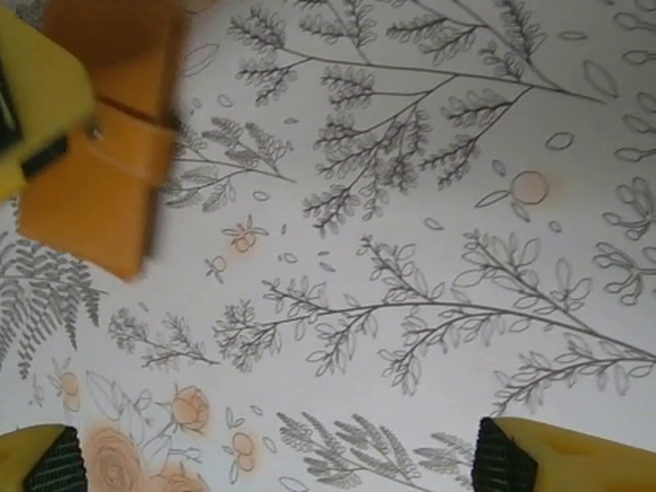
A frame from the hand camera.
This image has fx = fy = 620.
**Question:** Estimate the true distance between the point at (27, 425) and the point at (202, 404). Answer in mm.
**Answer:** Roughly 117 millimetres.

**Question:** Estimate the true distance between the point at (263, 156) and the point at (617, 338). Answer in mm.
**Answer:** Roughly 117 millimetres.

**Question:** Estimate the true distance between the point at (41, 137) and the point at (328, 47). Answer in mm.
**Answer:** Roughly 93 millimetres.

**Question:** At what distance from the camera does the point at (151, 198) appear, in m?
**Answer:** Roughly 0.231 metres.

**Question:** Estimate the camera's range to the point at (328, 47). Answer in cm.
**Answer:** Roughly 19.1 centimetres.

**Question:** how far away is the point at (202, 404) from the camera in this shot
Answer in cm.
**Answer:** Roughly 22.8 centimetres.

